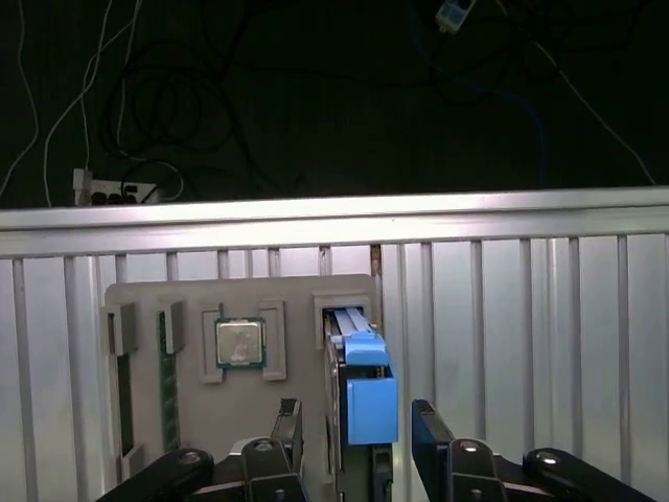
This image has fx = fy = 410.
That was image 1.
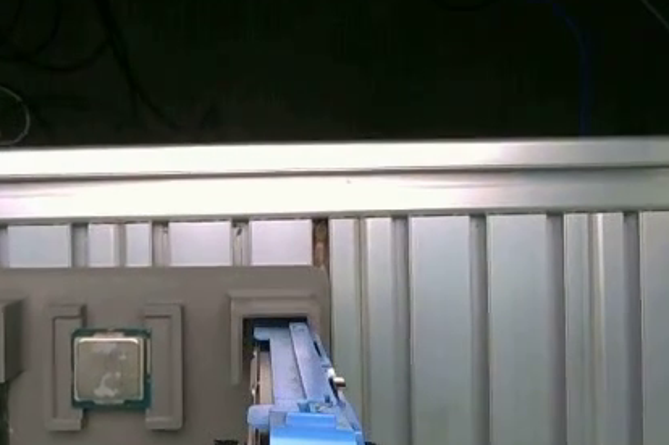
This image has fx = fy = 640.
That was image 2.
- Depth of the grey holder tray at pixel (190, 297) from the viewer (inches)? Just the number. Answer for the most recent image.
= 12.2
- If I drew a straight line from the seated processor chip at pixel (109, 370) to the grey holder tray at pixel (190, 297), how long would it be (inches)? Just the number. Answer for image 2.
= 2.0
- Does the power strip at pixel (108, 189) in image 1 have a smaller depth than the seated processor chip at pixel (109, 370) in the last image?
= No
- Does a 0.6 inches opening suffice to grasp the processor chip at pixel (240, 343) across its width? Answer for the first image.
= No
